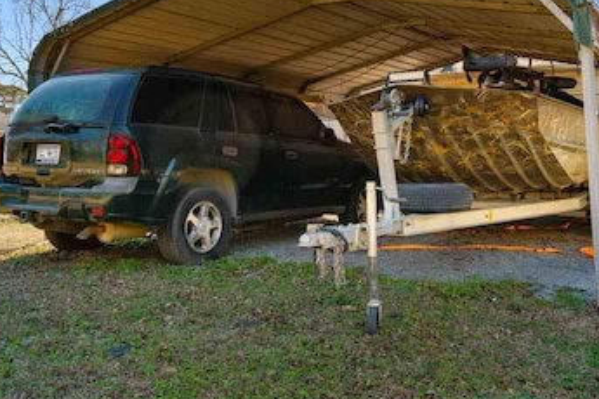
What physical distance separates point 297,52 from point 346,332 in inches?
190

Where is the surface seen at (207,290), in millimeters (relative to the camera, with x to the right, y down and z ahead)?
(-694, 686, 4824)

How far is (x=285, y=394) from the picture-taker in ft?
9.63

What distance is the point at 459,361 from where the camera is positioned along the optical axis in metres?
3.32

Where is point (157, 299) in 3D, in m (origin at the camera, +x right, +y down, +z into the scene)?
(-1.02, 0.71, 4.61)

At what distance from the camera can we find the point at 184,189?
557cm

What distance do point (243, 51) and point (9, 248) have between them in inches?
137

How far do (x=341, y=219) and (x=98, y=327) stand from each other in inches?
181

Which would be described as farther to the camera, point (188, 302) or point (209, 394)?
point (188, 302)

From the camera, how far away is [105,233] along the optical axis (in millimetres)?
5276

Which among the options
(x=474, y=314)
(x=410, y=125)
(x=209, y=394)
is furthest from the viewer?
(x=410, y=125)

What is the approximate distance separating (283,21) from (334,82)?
104 inches

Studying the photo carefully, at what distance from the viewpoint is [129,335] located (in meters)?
3.83

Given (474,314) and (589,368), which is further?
(474,314)

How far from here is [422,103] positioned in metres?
4.99

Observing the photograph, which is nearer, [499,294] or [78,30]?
[499,294]

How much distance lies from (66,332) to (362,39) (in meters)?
4.90

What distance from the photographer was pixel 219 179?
5.96 m

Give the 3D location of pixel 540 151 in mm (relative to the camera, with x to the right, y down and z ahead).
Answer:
(2276, -451, 5663)

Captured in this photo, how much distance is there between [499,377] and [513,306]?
1.38 meters

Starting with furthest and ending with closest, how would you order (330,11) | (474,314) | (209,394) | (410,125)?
(330,11) > (410,125) > (474,314) > (209,394)

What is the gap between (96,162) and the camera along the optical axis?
5.06m

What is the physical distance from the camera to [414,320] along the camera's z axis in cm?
404
